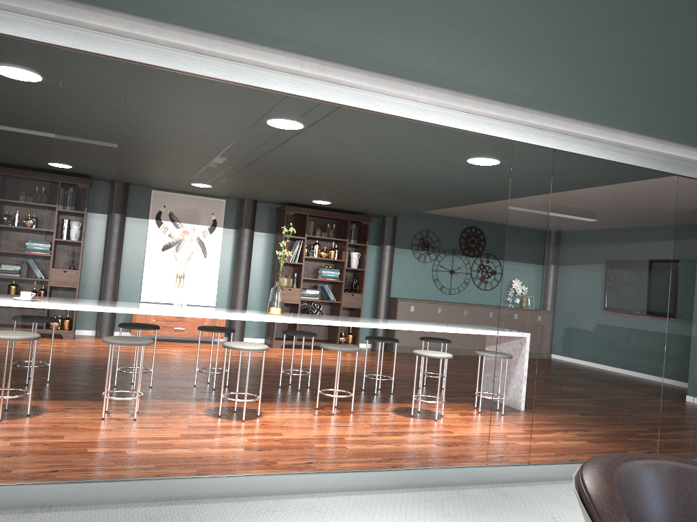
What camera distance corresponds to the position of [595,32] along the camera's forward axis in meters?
2.24

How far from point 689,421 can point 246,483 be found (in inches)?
113

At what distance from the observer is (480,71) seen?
2752 millimetres

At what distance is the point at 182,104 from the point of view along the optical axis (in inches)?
149

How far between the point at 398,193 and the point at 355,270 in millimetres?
2675

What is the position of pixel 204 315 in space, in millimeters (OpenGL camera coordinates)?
(-1041, -396, -4364)

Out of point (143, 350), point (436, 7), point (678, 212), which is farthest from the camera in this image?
point (143, 350)

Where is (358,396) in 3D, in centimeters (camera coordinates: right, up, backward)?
(9, -121, -539)

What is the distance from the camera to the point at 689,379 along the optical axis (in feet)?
12.6

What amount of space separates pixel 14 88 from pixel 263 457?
7.23 feet

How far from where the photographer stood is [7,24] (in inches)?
94.0

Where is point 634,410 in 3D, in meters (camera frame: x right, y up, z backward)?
(1.74, -0.91, -3.68)

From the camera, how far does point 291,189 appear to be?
7099 mm

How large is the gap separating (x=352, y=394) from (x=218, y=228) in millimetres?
4490

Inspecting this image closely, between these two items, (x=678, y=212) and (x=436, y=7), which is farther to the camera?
(x=678, y=212)

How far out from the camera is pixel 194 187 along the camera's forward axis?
7719 mm

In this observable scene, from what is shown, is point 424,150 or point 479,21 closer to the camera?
point 479,21

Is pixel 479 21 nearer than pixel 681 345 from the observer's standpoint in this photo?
Yes

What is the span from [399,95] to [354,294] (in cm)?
591

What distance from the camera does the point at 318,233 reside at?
8.70 metres

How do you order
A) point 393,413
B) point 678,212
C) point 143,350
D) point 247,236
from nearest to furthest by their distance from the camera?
point 678,212
point 143,350
point 393,413
point 247,236

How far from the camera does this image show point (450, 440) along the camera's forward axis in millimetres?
4139

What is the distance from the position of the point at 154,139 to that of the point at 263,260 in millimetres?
3967
